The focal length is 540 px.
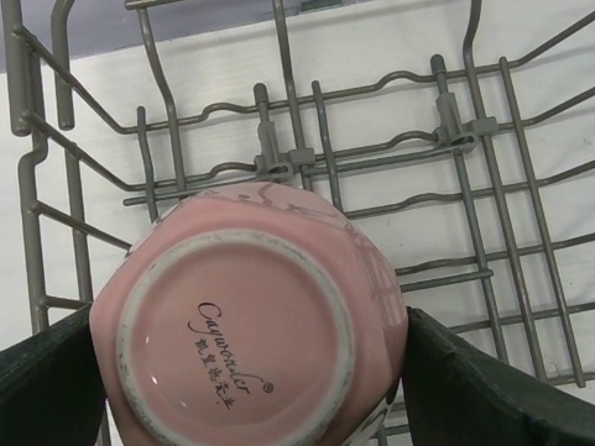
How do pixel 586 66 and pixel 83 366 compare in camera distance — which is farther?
pixel 586 66

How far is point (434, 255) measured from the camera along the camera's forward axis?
24.3 centimetres

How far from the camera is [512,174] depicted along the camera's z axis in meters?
0.250

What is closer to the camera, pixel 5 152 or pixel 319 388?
pixel 319 388

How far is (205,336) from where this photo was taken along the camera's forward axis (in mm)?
101

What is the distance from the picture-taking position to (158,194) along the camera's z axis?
0.251m

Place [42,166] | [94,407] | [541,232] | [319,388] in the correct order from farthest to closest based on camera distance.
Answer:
[42,166], [541,232], [94,407], [319,388]

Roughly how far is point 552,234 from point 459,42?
0.101 meters

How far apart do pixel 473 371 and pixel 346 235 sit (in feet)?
0.115

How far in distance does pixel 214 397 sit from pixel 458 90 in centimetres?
20.7

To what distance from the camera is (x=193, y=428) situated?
0.098 m

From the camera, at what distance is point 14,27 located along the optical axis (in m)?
0.169

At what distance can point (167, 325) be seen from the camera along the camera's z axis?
0.101 metres

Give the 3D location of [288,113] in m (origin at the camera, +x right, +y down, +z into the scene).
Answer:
(-0.004, -0.052, 0.260)

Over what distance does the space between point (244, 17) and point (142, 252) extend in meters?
0.195

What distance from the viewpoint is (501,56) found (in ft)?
0.849

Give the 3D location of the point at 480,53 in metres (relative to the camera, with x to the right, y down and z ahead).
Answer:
(0.087, -0.080, 0.263)

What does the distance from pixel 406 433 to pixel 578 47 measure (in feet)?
0.641

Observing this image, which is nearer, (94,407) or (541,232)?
(94,407)

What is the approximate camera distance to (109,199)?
25.7cm

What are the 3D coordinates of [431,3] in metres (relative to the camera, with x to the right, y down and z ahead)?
(0.065, -0.107, 0.269)

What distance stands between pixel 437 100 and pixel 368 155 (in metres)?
0.041

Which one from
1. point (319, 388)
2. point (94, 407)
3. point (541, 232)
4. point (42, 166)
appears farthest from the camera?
point (42, 166)
